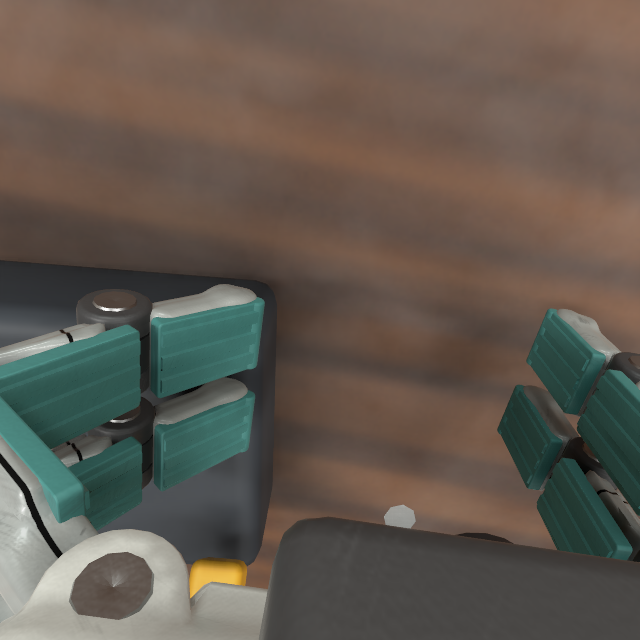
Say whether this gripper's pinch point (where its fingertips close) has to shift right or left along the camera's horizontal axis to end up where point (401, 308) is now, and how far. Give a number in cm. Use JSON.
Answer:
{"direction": "right", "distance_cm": 2.0}

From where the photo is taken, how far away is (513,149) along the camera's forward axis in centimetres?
14.6

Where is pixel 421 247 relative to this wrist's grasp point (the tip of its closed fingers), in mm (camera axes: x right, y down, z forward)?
(25, -34, 12)

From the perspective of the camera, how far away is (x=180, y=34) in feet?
0.45

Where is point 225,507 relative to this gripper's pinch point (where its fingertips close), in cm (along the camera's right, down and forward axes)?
(-4.0, 5.2, 0.8)

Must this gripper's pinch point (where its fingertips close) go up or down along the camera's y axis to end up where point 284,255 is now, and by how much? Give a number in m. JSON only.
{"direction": "up", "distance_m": 0.032}

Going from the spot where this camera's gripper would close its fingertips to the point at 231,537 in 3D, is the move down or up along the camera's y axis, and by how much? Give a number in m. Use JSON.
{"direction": "down", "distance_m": 0.064}

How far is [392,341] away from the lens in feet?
0.58

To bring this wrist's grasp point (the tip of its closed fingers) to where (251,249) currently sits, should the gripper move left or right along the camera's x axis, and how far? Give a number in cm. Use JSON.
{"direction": "left", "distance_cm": 3.3}

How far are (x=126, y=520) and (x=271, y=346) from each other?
0.253 ft

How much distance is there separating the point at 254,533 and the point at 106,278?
0.10 metres

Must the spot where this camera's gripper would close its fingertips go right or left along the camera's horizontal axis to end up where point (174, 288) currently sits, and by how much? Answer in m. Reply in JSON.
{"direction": "left", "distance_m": 0.055}

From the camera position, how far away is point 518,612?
28 mm

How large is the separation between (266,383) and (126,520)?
2.70 inches

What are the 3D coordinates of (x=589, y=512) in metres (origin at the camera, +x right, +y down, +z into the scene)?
(0.063, 0.045, 0.113)

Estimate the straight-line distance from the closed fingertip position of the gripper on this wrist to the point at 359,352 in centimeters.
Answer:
3.2

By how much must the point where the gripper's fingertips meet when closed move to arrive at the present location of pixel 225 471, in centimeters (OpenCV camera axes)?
(-3.9, 3.8, 0.1)

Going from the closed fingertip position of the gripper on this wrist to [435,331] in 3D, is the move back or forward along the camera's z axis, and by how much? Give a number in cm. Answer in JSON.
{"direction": "forward", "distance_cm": 2.5}

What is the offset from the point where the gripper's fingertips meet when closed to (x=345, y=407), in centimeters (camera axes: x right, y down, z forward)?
(0.1, 2.5, 4.2)

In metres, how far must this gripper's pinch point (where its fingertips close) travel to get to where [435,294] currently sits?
0.04
